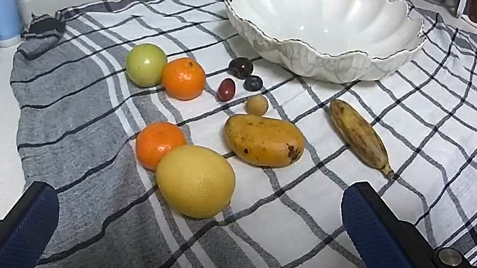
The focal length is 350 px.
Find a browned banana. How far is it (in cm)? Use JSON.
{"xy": [360, 135], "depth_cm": 30.6}
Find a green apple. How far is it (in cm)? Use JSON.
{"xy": [147, 64], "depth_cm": 37.7}
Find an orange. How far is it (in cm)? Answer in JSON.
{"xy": [161, 144], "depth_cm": 28.7}
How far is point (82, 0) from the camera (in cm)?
57.4
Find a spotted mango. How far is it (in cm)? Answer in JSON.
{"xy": [264, 140], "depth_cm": 29.1}
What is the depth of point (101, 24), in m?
0.525
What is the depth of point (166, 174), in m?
0.249
